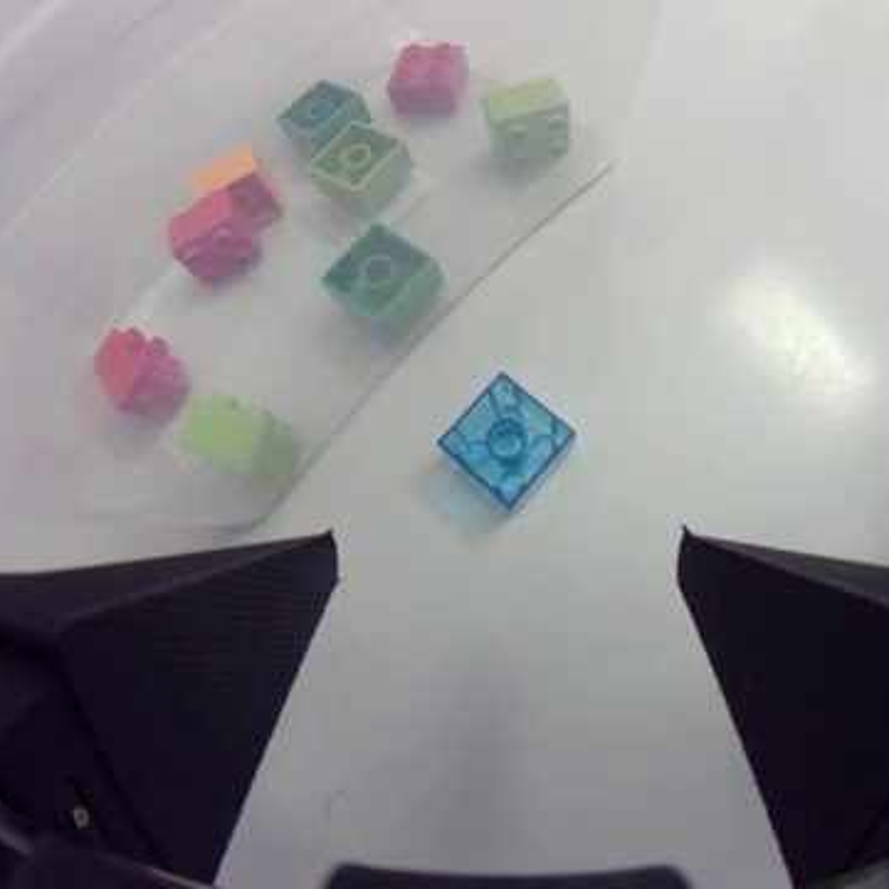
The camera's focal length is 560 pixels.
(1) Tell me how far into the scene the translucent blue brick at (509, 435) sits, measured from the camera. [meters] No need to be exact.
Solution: 0.18 meters
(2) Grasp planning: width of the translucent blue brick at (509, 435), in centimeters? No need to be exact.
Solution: 3 centimeters
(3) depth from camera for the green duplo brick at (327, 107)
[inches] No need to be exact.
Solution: 3 inches
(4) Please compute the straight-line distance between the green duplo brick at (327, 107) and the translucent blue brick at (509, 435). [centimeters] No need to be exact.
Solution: 12 centimeters
